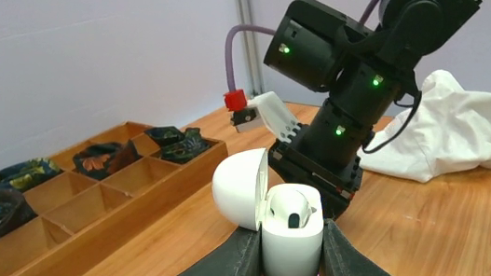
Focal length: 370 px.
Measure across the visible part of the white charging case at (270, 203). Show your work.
True size ≈ 4.9 cm
Opposite edges: (237, 153), (317, 273)
Apparent size = √((317 − 237)² + (273 − 153)²) = 144 px
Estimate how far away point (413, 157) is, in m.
0.551
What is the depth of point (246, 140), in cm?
70.1
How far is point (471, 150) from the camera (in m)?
0.505
